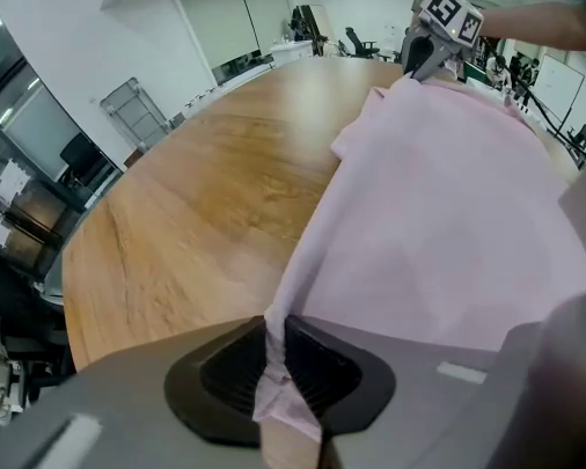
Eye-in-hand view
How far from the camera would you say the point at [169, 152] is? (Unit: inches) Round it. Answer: Roughly 10 in from the viewpoint.
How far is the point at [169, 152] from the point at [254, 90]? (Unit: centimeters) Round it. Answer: About 26 cm apart.
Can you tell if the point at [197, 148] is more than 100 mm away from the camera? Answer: yes
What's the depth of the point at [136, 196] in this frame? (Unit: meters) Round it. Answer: Estimated at 0.22 m.
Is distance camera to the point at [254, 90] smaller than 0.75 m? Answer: yes
